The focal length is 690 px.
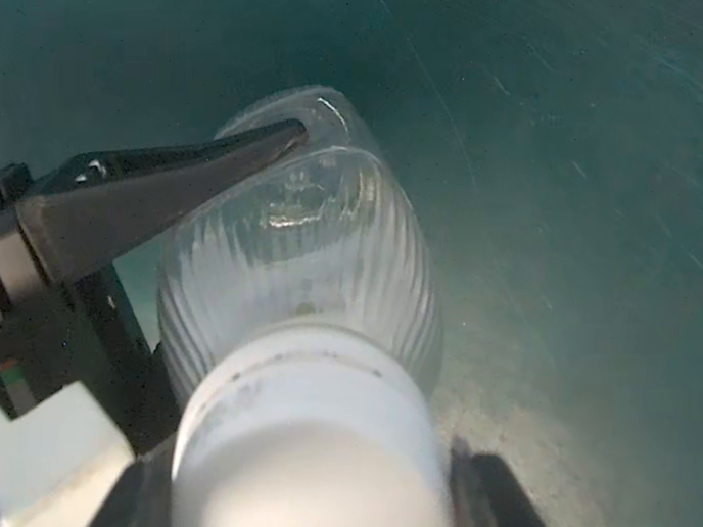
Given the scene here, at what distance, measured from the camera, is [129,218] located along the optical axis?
174mm

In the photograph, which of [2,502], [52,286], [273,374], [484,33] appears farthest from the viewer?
[484,33]

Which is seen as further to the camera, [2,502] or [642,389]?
[642,389]

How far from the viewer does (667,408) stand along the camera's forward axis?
327mm

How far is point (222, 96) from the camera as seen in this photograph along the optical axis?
0.366 metres

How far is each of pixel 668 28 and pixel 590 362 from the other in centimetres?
14.4

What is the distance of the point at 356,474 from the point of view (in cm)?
9.2

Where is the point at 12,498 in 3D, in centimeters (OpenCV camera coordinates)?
(-5.7, 3.6, 12.1)

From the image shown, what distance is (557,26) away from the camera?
0.320 m

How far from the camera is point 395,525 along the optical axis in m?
0.094

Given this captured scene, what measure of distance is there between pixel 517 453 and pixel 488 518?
0.875 feet

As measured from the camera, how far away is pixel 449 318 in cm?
34.7

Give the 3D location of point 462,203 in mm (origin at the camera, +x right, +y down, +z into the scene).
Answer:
(52, -30, 340)

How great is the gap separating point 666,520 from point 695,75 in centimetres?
17.8

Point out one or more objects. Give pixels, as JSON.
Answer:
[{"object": "slim ribbed clear plastic bottle", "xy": [294, 250]}]

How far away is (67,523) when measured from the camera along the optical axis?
0.387 ft

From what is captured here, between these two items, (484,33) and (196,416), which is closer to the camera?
(196,416)
